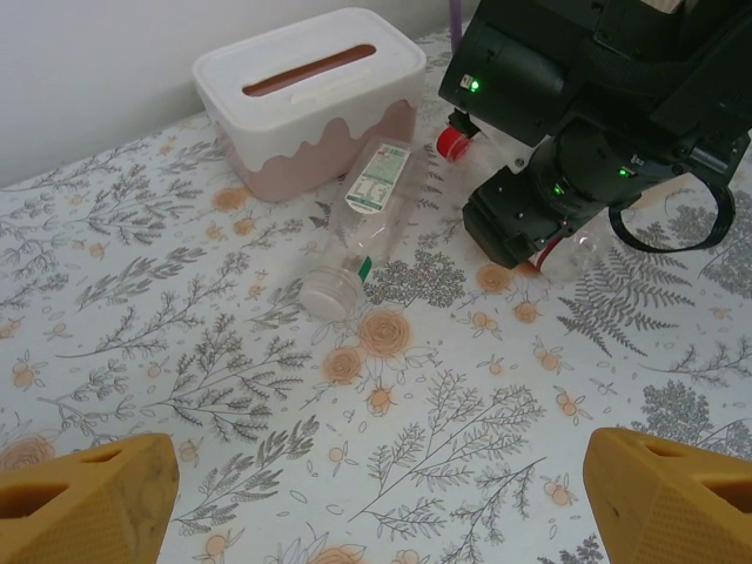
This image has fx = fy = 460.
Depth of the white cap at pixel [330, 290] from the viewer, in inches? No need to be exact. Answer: 13 inches
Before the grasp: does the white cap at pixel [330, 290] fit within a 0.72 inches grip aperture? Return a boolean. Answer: false
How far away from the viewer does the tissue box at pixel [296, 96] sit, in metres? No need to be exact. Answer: 0.38 metres
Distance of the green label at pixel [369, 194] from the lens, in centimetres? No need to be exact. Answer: 36 centimetres
